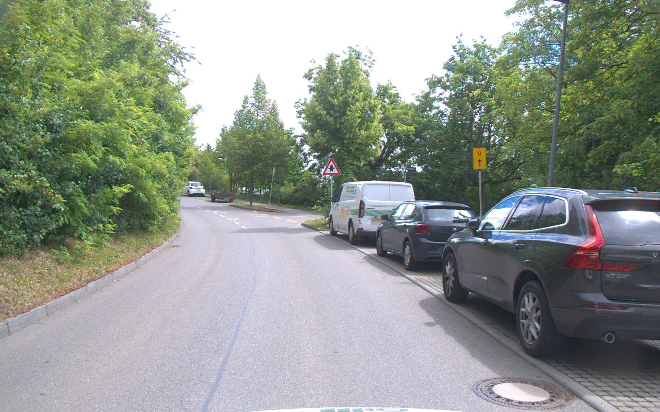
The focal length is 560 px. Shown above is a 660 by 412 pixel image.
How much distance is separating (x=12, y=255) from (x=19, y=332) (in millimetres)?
2327

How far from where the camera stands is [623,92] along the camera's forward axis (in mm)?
10825

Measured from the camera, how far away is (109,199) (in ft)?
34.4

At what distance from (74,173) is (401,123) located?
113ft

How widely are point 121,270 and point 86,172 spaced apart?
6.37 ft

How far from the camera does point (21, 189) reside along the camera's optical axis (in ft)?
25.8

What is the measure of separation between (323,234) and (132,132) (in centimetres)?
1191

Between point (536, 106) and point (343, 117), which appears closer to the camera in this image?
point (536, 106)

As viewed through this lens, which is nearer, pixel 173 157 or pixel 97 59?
pixel 97 59

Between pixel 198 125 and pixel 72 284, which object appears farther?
pixel 198 125

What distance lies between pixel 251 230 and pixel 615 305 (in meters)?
20.1

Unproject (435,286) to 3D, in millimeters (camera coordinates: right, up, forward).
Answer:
(1739, -1395, 9679)

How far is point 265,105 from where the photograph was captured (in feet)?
139

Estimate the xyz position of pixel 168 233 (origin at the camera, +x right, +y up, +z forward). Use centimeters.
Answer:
(-545, -98, 1813)

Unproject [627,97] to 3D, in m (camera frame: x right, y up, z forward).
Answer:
(5.82, 2.00, 11.06)

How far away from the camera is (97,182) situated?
1134cm

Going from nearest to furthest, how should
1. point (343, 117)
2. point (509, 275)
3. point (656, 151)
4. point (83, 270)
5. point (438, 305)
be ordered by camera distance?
point (509, 275), point (438, 305), point (83, 270), point (656, 151), point (343, 117)

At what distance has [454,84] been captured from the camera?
1596 inches

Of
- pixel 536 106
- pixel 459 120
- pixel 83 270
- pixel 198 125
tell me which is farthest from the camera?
pixel 459 120

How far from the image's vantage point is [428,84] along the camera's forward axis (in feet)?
143

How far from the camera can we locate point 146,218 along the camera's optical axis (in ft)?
54.0

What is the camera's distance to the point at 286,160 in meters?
43.7

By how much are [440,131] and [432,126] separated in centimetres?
128
